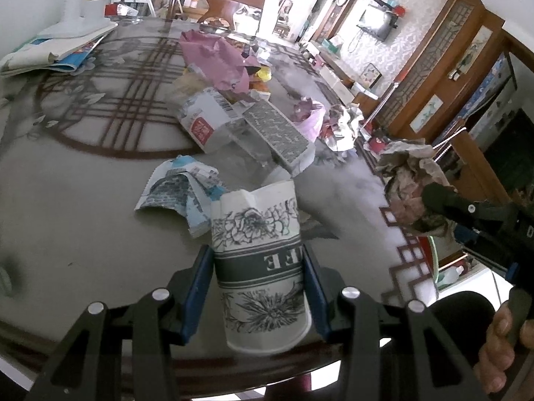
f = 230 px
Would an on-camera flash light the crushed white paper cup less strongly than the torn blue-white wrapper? no
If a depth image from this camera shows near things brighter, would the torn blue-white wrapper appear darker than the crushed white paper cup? yes
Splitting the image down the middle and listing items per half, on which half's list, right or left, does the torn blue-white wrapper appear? left
